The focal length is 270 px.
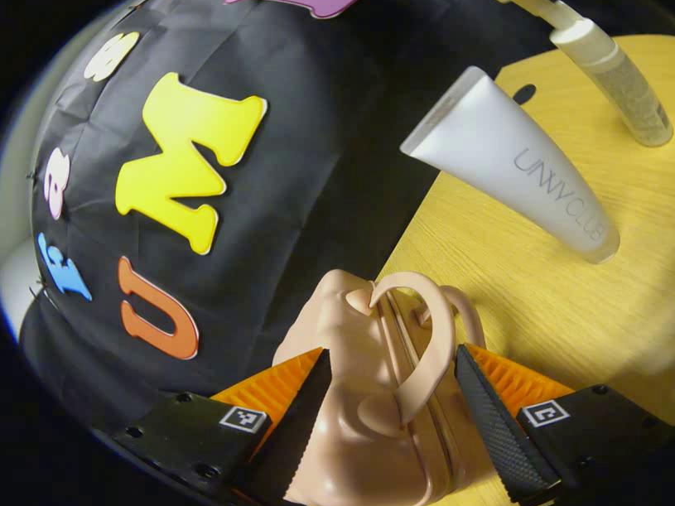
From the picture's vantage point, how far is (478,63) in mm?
291

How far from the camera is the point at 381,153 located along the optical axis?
1.209ft

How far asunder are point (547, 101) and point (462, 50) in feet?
0.642

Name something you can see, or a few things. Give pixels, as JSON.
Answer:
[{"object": "white pump bottle", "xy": [604, 63]}, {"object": "white tube", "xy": [521, 171]}]

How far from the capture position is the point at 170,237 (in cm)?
45.4

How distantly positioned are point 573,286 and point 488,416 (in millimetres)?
149

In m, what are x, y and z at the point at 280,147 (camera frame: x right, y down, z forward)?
(-0.095, -0.178, 0.368)

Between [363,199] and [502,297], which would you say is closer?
[502,297]

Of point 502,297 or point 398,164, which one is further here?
point 398,164

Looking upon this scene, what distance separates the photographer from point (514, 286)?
0.200 meters

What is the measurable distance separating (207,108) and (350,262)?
404 millimetres

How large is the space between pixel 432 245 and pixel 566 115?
280 mm

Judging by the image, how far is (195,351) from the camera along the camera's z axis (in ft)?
1.902

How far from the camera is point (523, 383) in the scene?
7.8 centimetres

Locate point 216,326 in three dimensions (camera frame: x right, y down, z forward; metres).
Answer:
(-0.280, 0.186, 0.529)

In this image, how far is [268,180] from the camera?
0.391m

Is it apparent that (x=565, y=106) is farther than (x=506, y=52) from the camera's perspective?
No

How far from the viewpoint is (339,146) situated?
362 mm
